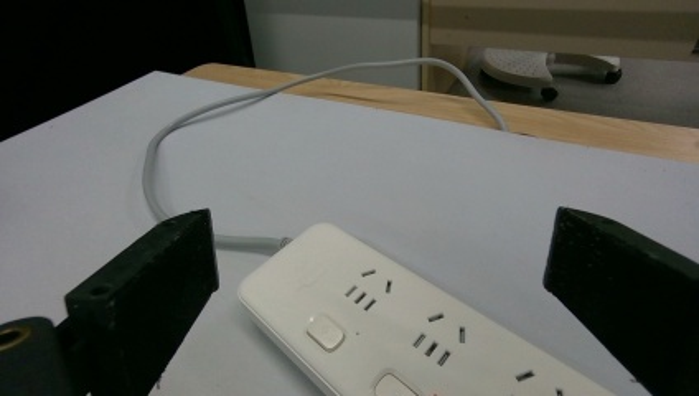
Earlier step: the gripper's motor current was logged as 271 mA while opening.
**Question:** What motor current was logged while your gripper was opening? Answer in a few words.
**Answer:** 271 mA

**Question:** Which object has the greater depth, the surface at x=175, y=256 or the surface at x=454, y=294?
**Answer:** The surface at x=454, y=294, I'd say.

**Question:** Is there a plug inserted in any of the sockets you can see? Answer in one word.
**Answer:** No

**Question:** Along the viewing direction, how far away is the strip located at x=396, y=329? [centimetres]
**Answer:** Close to 16.6cm.

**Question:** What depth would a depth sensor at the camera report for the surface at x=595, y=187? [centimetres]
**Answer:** 26.3cm or so.

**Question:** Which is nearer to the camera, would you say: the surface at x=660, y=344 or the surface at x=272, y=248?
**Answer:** The surface at x=660, y=344 is nearer the lens.

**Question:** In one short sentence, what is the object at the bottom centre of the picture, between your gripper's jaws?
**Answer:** It is a white power strip.

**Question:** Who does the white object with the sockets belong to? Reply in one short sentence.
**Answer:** I can't tell from the photo who owns it.

